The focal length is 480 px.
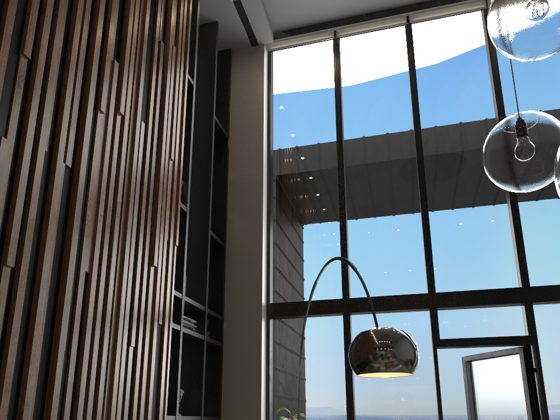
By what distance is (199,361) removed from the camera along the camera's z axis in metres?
4.38

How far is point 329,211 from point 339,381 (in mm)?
1876

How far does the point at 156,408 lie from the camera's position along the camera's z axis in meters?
3.17

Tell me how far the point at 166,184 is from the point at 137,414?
1696 millimetres

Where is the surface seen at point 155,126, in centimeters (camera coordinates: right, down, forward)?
(-92, -61, 373)

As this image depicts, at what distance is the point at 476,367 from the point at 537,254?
130 cm

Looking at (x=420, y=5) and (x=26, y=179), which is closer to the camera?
(x=26, y=179)

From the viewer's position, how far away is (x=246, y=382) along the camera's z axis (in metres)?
4.66

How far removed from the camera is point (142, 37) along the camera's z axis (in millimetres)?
3733

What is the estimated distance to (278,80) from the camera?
6401 mm

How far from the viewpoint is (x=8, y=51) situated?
93.2 inches

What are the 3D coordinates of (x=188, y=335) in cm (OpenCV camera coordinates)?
(-82, 112, 422)

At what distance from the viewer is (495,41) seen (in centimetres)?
138

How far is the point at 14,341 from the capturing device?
6.79 feet

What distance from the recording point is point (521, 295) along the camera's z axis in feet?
14.8

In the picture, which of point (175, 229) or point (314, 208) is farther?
point (314, 208)

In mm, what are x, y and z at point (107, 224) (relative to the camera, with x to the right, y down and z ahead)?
(-1035, 91, 2917)

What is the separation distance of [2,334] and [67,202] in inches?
32.1

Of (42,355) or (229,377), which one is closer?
(42,355)

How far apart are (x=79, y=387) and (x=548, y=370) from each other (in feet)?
13.2

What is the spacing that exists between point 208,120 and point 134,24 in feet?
6.16

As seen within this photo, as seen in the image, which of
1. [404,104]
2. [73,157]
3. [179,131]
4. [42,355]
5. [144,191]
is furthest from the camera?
[404,104]

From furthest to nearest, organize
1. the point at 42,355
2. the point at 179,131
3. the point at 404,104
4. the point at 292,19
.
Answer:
the point at 292,19 > the point at 404,104 > the point at 179,131 > the point at 42,355
